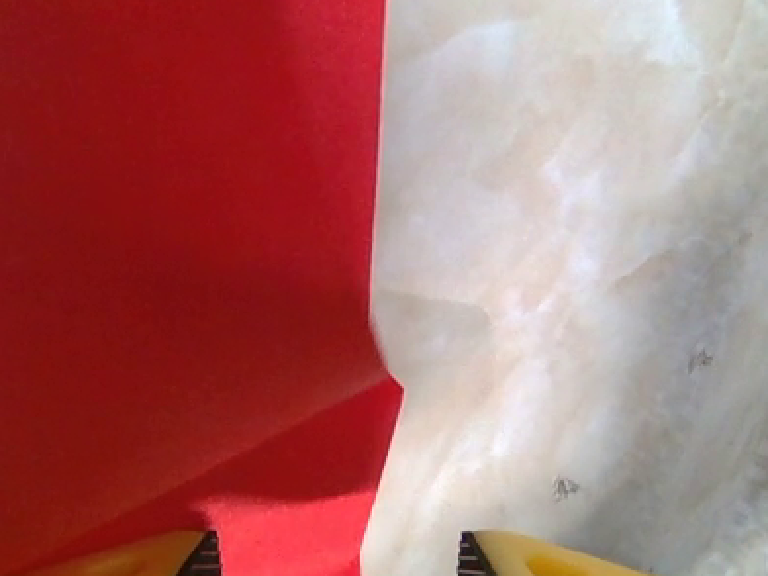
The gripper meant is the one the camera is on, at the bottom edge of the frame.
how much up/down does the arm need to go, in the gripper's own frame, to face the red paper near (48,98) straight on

5.8 centimetres up

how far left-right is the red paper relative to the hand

2.4 centimetres left

